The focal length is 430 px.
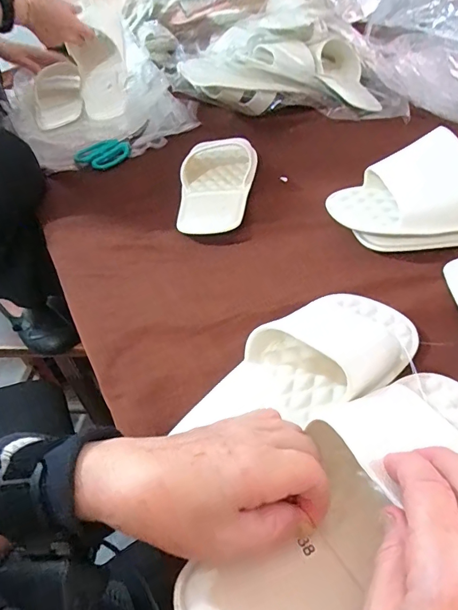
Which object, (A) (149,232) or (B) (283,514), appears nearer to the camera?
(B) (283,514)

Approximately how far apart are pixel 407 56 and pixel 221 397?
676 mm

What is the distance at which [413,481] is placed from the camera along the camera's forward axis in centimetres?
19.2

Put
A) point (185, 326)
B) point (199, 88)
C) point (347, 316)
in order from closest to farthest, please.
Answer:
1. point (347, 316)
2. point (185, 326)
3. point (199, 88)

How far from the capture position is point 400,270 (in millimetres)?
425

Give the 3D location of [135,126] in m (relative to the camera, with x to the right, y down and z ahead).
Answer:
(-0.167, -0.321, 0.767)

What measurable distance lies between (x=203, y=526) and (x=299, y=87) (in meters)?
0.721

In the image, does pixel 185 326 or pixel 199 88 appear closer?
pixel 185 326

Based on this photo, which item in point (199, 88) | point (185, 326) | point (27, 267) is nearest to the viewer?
point (185, 326)

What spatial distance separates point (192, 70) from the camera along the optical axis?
699mm

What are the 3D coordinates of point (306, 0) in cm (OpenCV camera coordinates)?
(15.9, -62.8, 88.1)

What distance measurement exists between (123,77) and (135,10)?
14.37 inches

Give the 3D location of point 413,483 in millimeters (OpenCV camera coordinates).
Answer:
(83, 80, 191)

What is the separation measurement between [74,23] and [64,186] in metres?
0.376

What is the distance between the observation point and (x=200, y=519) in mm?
210

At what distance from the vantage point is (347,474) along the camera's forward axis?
0.901ft

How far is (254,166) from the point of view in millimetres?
590

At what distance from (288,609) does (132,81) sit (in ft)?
2.650

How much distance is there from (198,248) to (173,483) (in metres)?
0.312

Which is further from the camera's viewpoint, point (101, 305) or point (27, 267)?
point (27, 267)

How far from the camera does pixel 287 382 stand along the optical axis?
325 mm

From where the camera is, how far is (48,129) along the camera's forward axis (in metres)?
0.786

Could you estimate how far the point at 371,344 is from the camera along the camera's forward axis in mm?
303
